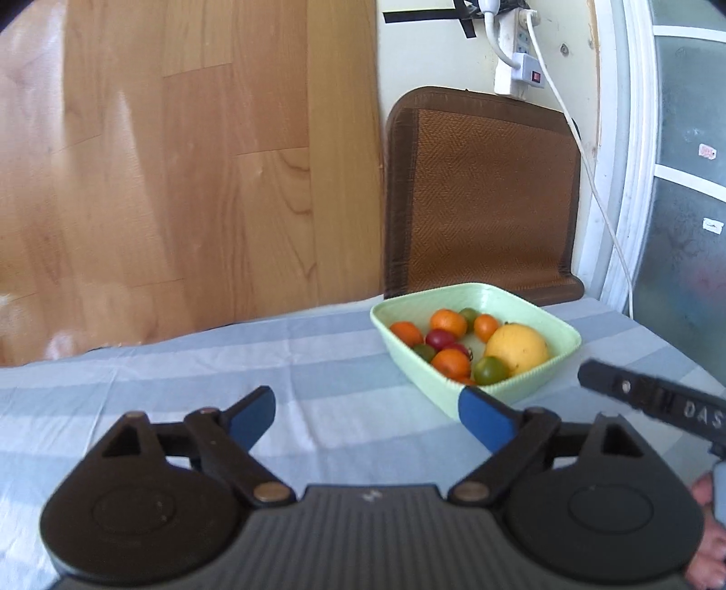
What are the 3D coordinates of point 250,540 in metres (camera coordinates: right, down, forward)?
(-0.020, 0.037, 0.043)

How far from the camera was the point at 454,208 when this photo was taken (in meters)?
0.446

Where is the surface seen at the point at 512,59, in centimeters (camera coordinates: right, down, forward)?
(18.4, -33.1, 32.1)

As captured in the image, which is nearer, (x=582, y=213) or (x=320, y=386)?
(x=320, y=386)

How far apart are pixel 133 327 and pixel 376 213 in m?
0.373

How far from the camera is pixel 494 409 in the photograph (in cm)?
11.2

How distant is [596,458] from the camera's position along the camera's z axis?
0.199 feet

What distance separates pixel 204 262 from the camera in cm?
39.3

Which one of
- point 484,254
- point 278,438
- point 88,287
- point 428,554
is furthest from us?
point 484,254

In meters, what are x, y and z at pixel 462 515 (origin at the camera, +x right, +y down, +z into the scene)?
(0.016, 0.036, 0.051)

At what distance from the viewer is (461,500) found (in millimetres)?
57

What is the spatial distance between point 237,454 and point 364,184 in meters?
0.391

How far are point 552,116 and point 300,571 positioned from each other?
590 millimetres

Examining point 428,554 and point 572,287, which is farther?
point 572,287

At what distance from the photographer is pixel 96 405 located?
263mm

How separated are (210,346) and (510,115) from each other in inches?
20.05

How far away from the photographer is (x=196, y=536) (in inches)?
1.66

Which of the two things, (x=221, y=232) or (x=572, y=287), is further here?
(x=572, y=287)

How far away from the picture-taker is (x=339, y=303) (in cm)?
48.1

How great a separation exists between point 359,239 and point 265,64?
263 mm

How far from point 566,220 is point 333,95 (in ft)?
1.467

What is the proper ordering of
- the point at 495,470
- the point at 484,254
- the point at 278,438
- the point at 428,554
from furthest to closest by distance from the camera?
the point at 484,254, the point at 278,438, the point at 495,470, the point at 428,554

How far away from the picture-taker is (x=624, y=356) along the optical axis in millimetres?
338
